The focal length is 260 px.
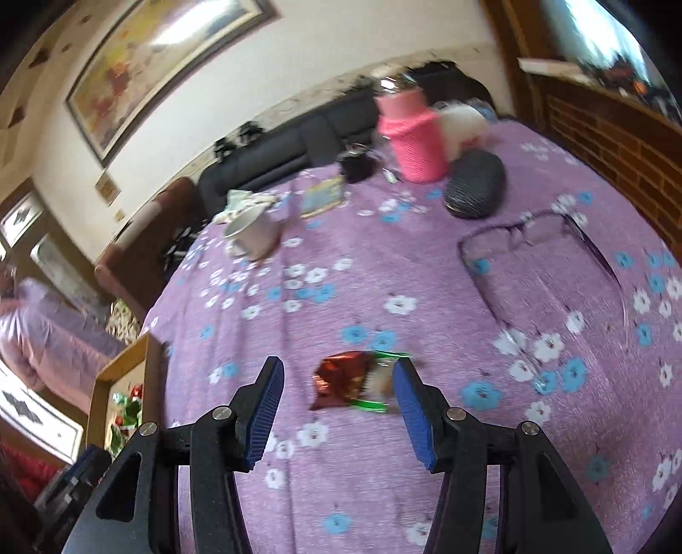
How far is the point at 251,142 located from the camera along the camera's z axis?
4.398 feet

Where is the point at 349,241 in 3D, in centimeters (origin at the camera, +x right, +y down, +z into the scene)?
(1.6, -6.7, 33.4)

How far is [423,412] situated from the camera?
0.077 m

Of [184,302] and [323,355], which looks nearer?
[323,355]

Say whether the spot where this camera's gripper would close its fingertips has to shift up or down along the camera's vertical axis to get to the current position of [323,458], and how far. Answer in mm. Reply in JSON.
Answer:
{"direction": "down", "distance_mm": 90}

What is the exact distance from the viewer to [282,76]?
45.16 inches

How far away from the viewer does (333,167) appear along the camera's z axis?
1.770ft

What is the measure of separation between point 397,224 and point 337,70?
57.66 inches

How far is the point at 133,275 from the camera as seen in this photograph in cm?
111.7

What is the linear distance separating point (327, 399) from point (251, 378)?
10.5cm

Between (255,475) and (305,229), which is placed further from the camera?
(305,229)

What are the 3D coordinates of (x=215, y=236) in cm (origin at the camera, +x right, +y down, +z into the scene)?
(-31.4, -14.7, 61.0)

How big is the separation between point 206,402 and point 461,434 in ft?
0.924

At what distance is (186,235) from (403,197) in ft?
4.880

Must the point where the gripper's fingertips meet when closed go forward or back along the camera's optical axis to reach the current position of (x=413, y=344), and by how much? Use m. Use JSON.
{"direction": "forward", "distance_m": 0.077}

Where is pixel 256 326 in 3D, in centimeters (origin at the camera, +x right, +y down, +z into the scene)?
(-9.6, 3.9, 30.0)

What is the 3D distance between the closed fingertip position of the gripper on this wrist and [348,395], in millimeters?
67

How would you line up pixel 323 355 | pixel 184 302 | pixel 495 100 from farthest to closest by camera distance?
pixel 495 100 > pixel 184 302 > pixel 323 355

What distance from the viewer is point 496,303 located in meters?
0.192

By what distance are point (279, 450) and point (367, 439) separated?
0.255 ft

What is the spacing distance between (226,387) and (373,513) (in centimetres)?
20.1

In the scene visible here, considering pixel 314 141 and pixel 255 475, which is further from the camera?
pixel 314 141

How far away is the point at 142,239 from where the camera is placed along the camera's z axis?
118.8 cm

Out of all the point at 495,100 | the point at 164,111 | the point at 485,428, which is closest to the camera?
the point at 485,428

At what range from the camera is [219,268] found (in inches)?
18.47

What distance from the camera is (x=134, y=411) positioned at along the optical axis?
257 mm

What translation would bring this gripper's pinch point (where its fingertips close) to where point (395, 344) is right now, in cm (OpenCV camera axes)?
(4.8, 0.6, 8.5)
